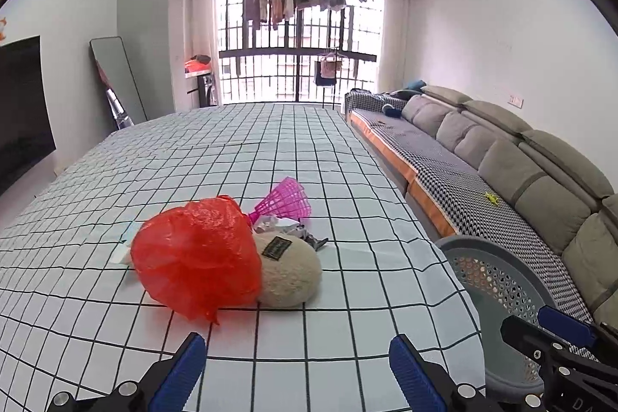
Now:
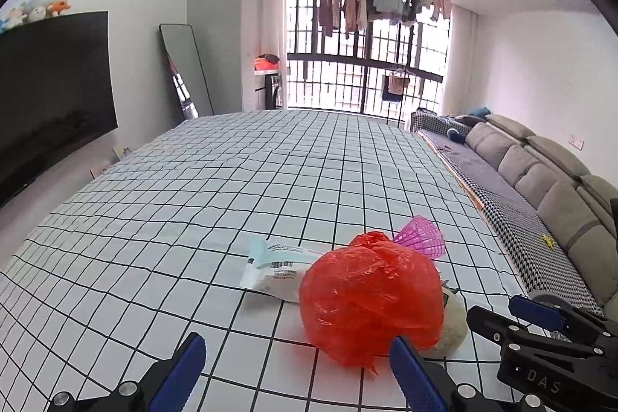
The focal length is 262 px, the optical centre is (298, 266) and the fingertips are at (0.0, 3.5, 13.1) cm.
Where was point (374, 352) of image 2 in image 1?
[215, 305]
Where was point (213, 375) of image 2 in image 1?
[96, 340]
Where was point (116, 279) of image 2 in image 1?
[40, 280]
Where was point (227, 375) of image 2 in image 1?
[104, 338]
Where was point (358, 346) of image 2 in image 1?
[195, 300]
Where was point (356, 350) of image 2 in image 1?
[194, 304]
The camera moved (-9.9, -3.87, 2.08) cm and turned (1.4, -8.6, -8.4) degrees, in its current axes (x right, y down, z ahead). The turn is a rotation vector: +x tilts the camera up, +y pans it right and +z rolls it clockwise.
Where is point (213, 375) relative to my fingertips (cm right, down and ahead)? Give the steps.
In image 1: (96, 340)
Lens distortion: too large to triangulate
Estimated depth ~ 18.6 cm
Right of the camera ~ -6.7 cm
Down from the camera ~ 8.6 cm
From the fingertips = (right, down, depth) - fingertips = (-6.7, 8.6, 18.6) - (0.0, 3.5, 13.1) = (-6.7, 5.1, 5.5) cm
Between the fingers? no
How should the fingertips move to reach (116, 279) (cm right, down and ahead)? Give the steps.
In image 1: (40, 280)
Lens distortion: too large to triangulate
Estimated depth ~ 25.3 cm
Right of the camera ~ -21.3 cm
Down from the camera ~ 1.6 cm
From the fingertips = (right, down, depth) - fingertips = (-21.3, 1.6, 25.3) - (0.0, 3.5, 13.1) = (-21.3, -1.9, 12.2) cm
Between the fingers? no
